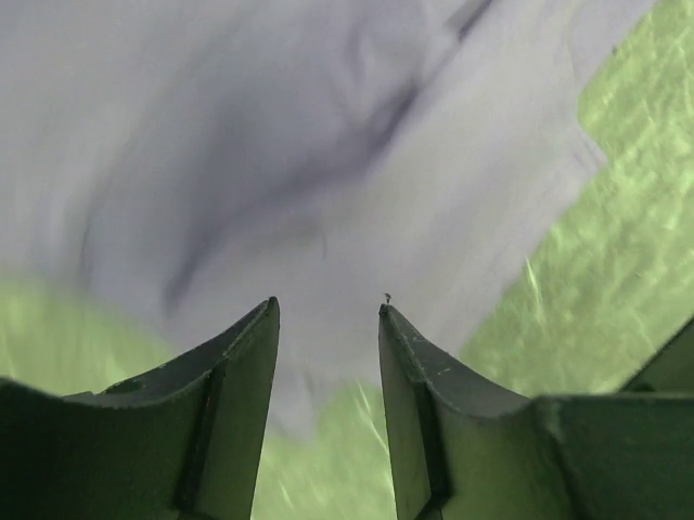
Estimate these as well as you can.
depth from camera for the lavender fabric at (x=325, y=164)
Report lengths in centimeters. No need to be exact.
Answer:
The lavender fabric at (x=325, y=164) has a depth from the camera of 20cm.
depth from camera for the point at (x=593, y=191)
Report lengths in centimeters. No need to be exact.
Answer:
The point at (x=593, y=191) has a depth from the camera of 26cm.
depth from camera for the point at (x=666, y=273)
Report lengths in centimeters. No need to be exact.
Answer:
The point at (x=666, y=273) has a depth from the camera of 31cm.
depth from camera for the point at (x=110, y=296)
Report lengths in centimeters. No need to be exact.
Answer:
The point at (x=110, y=296) has a depth from the camera of 19cm.
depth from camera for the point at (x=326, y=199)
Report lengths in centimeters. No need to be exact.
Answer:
The point at (x=326, y=199) has a depth from the camera of 21cm.
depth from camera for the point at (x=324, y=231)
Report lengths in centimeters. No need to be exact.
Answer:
The point at (x=324, y=231) has a depth from the camera of 21cm.
